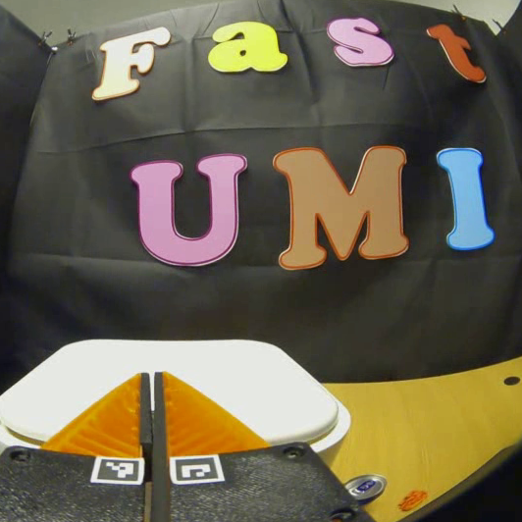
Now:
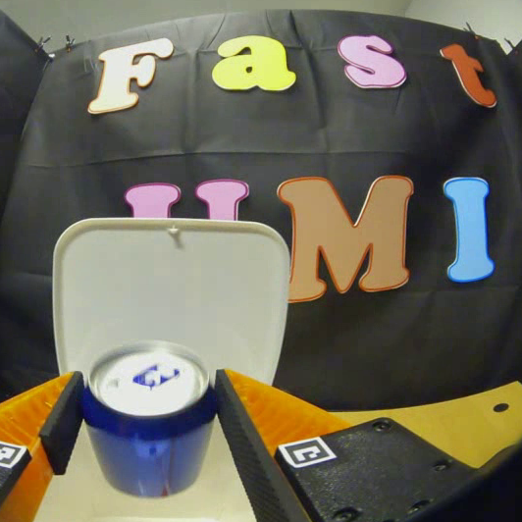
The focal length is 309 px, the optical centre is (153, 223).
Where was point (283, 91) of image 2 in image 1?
[275, 71]
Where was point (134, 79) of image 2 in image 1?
[135, 67]
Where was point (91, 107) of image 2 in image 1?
[95, 94]
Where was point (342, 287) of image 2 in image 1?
[343, 255]
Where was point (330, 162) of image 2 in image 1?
[323, 134]
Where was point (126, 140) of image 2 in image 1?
[129, 123]
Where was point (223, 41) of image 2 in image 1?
[217, 28]
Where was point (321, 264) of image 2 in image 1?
[320, 231]
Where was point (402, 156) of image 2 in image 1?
[394, 127]
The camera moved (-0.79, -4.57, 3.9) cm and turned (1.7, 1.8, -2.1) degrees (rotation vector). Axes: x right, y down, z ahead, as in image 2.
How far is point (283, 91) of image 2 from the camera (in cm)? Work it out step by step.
Match in image 1: (275, 71)
Lens distortion: too large to triangulate
Depth ≈ 65.2 cm
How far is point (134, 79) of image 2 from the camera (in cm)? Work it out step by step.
Match in image 1: (135, 67)
Lens distortion: too large to triangulate
Depth ≈ 81.6 cm
